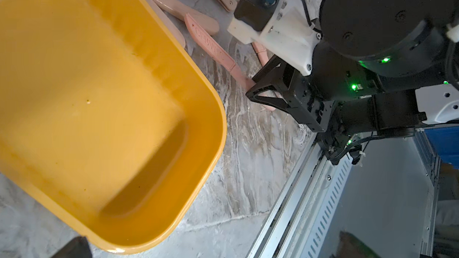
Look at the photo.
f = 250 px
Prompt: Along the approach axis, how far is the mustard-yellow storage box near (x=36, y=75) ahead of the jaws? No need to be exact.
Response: 15cm.

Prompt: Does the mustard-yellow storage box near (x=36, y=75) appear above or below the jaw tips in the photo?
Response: Above.

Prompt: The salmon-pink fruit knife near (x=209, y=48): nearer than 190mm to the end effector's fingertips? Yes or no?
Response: No.

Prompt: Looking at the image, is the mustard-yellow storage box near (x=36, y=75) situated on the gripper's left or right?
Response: Left.

